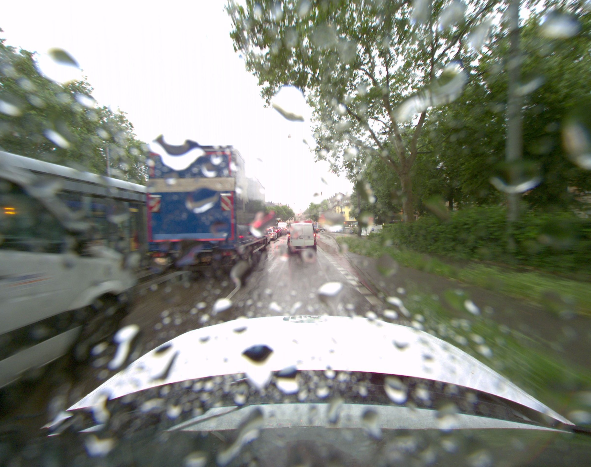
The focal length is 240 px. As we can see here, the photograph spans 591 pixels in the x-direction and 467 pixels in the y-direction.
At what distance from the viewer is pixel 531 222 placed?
6.90m

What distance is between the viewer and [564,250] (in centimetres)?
620

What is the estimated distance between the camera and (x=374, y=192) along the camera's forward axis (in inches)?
1581

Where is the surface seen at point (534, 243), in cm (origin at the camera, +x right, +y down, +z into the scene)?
(679, 29, 668)

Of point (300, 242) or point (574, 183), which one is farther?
point (574, 183)

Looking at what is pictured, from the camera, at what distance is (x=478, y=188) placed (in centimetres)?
2053

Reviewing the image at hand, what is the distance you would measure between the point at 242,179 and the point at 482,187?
20.4 meters

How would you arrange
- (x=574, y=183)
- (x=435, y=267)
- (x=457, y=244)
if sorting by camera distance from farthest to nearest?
(x=574, y=183), (x=457, y=244), (x=435, y=267)

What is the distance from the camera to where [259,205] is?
6878mm

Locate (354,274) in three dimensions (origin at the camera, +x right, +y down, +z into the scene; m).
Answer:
(1.83, 1.25, 7.43)

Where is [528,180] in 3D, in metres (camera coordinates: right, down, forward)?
(18.36, -4.14, 18.35)

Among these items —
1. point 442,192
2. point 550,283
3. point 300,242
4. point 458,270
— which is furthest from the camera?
point 442,192

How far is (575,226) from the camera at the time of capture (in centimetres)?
564

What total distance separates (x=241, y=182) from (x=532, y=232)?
27.7 feet

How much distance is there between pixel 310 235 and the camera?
1358 cm

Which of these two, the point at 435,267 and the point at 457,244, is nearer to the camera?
the point at 435,267

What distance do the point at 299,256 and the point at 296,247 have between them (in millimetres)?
548

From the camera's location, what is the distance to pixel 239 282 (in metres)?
6.69

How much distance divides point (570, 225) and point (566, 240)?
45 centimetres

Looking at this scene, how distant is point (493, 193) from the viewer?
23324 mm

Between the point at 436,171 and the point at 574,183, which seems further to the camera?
the point at 436,171

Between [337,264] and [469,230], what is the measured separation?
5.35 metres

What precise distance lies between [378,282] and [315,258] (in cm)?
717
